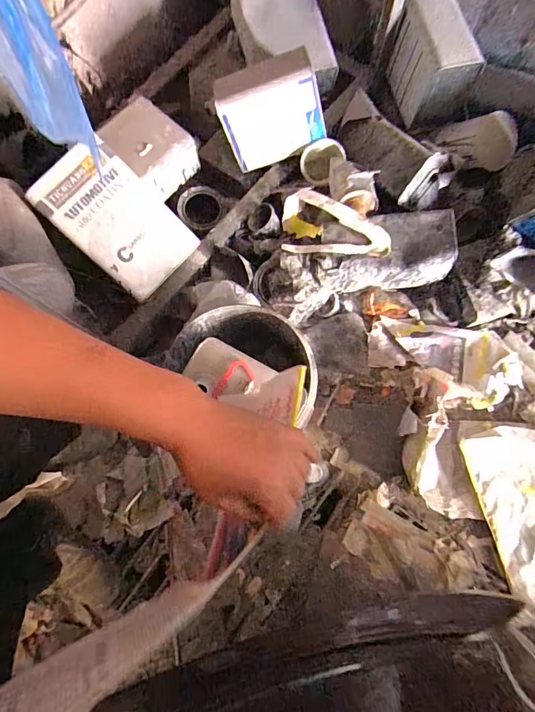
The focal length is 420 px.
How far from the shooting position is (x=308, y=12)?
88.0 cm

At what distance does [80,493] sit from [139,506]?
0.450ft

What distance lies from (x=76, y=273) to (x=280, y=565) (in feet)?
2.53

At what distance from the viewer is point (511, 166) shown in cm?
85.5

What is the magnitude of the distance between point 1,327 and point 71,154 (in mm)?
563

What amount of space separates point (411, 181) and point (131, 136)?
572 mm

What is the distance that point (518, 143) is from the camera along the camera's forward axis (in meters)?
0.85

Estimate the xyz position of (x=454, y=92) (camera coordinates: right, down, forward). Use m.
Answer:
(0.391, -0.553, 0.876)

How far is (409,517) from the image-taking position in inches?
34.30

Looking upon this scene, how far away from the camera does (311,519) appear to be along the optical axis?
89.8cm

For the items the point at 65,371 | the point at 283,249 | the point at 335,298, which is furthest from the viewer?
the point at 335,298

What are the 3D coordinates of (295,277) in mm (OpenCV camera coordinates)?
(56, -155, 827)

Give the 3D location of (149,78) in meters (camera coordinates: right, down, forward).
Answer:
(-0.301, -0.709, 1.069)

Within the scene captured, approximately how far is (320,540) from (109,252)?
2.325 feet

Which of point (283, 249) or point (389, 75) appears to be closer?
point (283, 249)

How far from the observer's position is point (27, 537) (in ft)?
2.51

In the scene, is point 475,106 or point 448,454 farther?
point 475,106

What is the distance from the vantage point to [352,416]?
938mm

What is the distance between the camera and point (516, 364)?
0.91 meters

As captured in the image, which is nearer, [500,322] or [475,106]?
[500,322]

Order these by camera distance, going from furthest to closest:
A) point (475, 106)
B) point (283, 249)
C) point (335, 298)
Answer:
1. point (475, 106)
2. point (335, 298)
3. point (283, 249)

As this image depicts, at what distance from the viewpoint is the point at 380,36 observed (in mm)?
912

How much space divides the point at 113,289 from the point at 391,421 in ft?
2.30
